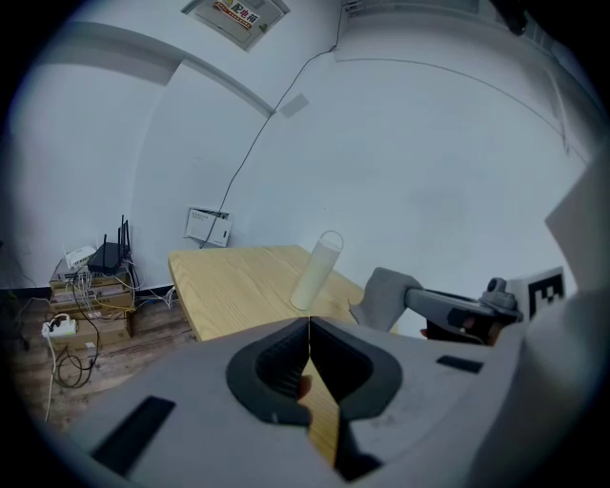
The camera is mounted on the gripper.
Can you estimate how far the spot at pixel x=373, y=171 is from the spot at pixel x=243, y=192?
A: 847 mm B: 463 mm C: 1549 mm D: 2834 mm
A
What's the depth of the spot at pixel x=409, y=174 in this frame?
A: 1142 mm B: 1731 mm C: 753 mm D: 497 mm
D
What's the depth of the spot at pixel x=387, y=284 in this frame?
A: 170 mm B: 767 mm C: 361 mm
A
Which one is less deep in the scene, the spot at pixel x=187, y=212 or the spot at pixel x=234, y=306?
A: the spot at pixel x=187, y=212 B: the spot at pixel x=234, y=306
B
